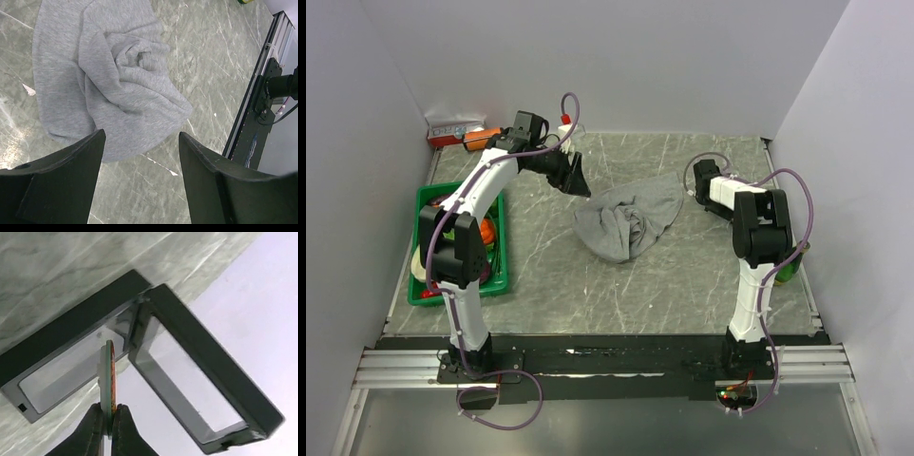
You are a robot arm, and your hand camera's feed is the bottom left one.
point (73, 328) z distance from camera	12 centimetres.
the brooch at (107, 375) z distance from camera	13 centimetres.
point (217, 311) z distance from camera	30 centimetres.
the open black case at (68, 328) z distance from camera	12 centimetres.
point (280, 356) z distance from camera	28 centimetres.
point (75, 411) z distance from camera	27 centimetres.
